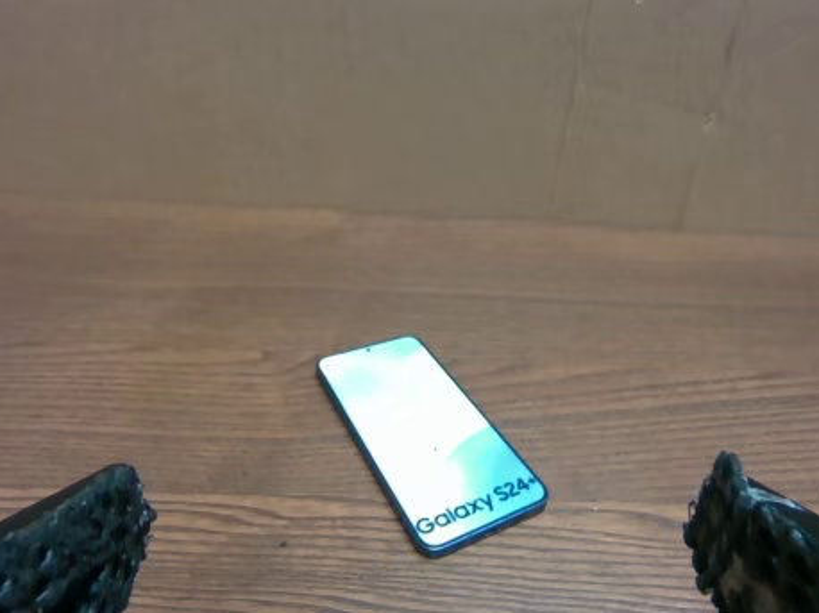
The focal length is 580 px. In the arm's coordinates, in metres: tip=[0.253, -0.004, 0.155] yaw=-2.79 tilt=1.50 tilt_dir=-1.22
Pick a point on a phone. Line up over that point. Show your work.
Phone: at (462, 487)
Going straight down, the gripper lands: below the image
Gap right in the image ≈ 0.030 m
Gap up in the image ≈ 0.141 m
Image right, in the arm's axes = (cos(yaw), sin(yaw)) = (cos(-2.79), sin(-2.79)) = (-0.939, -0.344)
Image up, in the arm's axes = (-sin(yaw), cos(yaw)) = (0.344, -0.939)
Move = gap right × image right + gap up × image up = 0.030 × (-0.939, -0.344) + 0.141 × (0.344, -0.939) = (0.020, -0.143) m
Goal = tip + move = (0.253, -0.004) + (0.020, -0.143) = (0.273, -0.147) m
Distance to move = √(0.020² + (-0.143)²) = 0.144 m
Lined up before moving (within 0.02 m)? 0.144 ≥ 0.02, so no
